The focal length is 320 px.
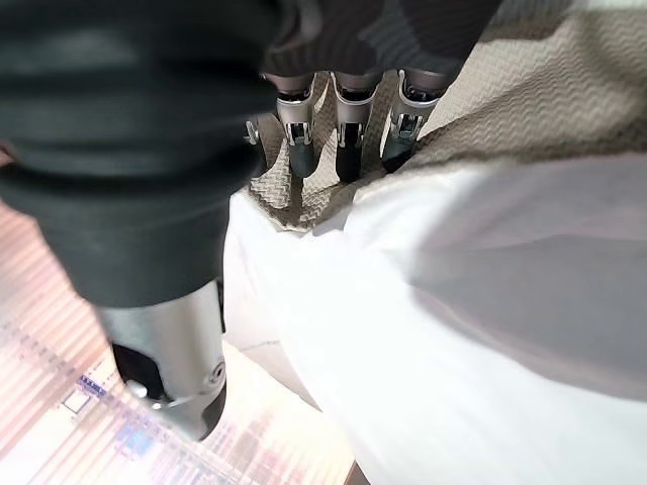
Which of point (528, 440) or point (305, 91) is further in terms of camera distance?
point (528, 440)

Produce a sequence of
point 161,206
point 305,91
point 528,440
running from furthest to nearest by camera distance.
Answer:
point 528,440
point 305,91
point 161,206

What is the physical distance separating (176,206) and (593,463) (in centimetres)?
22.9

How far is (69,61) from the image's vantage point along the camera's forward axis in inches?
1.50

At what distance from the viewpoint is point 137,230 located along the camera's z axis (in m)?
0.053

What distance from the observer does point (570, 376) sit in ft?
0.489

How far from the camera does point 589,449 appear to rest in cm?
15.9

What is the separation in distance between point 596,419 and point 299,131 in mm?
197

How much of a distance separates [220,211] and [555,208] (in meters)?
0.137

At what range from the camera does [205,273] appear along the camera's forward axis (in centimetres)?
6.7

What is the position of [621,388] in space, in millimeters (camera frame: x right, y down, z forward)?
(136, 57, 137)

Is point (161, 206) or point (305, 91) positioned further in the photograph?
point (305, 91)

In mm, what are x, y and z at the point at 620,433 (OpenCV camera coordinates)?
(147, 83, 148)

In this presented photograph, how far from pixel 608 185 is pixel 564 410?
0.377 ft

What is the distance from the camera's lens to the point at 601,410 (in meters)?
0.150

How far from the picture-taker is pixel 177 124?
0.047m

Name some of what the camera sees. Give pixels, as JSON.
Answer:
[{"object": "cream cover", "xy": [546, 91]}]

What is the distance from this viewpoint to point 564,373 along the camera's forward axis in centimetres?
15.1
